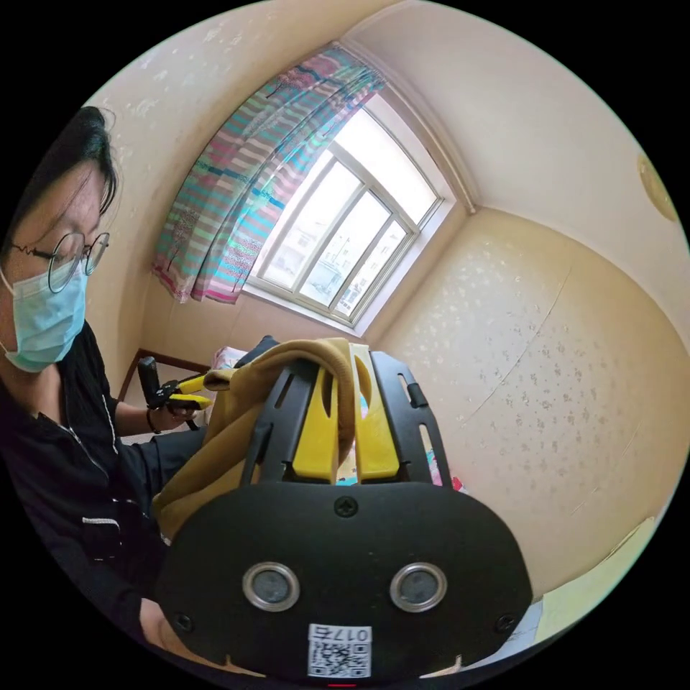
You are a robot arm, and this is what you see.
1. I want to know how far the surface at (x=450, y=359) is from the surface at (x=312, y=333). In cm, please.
around 159.9 centimetres
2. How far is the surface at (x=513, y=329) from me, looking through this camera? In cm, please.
around 160.4 centimetres
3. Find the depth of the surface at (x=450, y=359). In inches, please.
around 81.6 inches
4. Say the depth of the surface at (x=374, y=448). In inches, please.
around 2.6 inches
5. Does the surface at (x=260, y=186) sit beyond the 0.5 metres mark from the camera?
yes
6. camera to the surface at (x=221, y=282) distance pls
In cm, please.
around 136.6 centimetres
